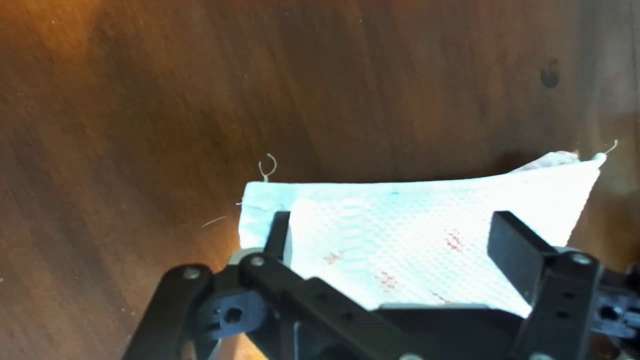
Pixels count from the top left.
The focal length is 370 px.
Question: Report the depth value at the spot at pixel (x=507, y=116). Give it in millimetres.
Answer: Roughly 256 millimetres.

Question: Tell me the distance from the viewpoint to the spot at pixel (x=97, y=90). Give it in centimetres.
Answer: Roughly 16.4 centimetres.

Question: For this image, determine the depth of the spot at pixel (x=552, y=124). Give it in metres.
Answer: Roughly 0.274 metres.

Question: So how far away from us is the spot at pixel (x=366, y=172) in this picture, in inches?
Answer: Roughly 8.7 inches.

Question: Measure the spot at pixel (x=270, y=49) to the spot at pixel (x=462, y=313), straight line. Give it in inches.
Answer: Roughly 6.1 inches.

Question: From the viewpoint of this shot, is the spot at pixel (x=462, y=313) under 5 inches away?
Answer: Yes.

